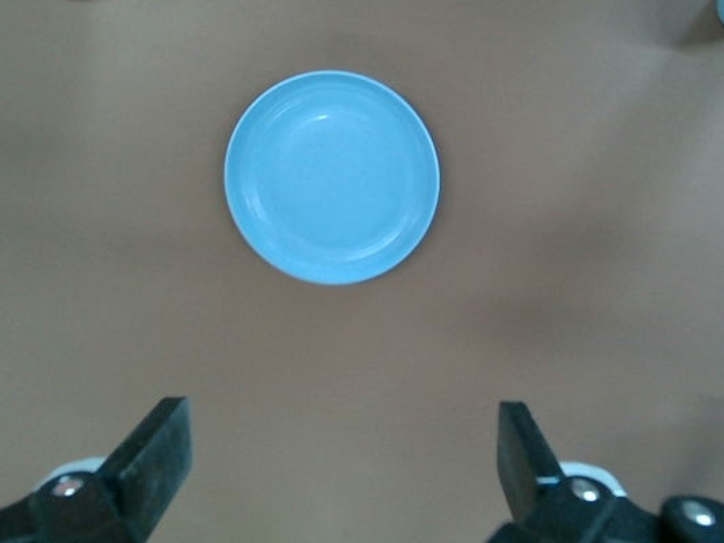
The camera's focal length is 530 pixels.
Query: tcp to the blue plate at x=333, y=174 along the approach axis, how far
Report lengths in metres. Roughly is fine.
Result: 0.35 metres along the approach axis.
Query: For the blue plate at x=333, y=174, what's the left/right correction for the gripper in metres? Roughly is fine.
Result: It's 0.03 metres to the left.
